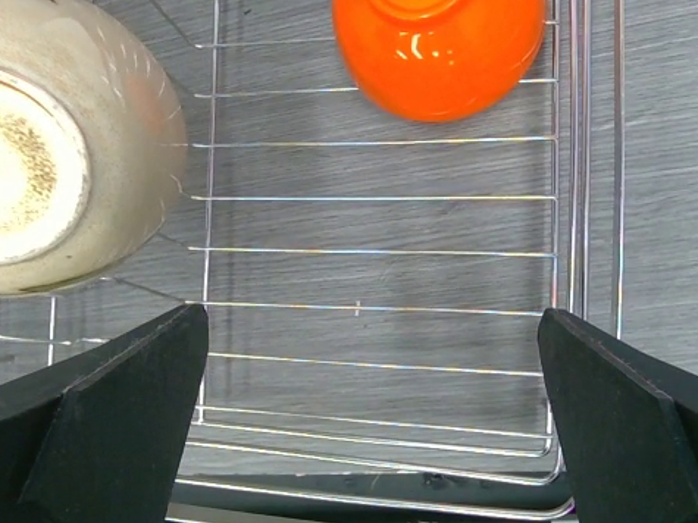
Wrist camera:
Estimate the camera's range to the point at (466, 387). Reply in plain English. In this image, the depth of the point at (466, 387) is roughly 316 millimetres.
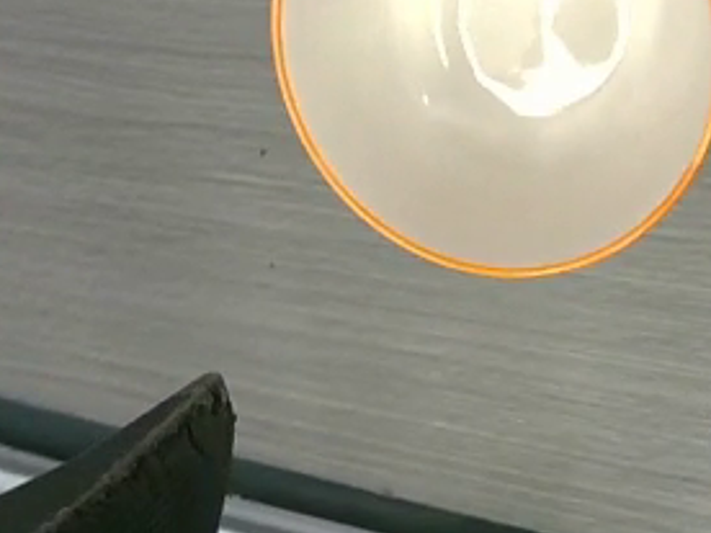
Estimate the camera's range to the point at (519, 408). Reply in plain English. In this image, the depth of the point at (519, 408) is roughly 333 millimetres.
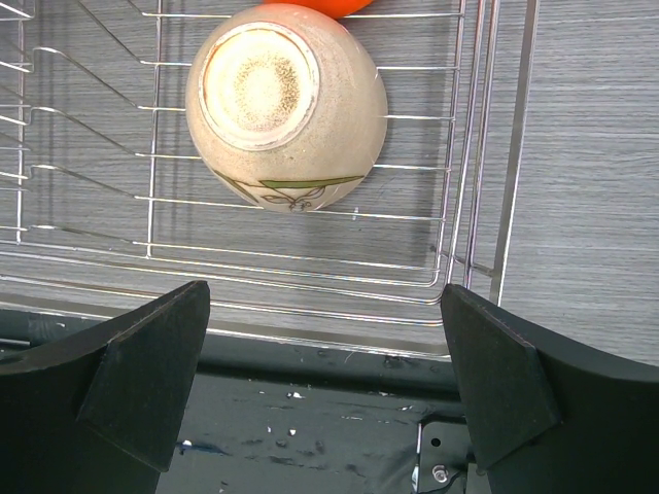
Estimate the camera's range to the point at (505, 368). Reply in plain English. In this image, the depth of the point at (505, 368) is roughly 95 millimetres.
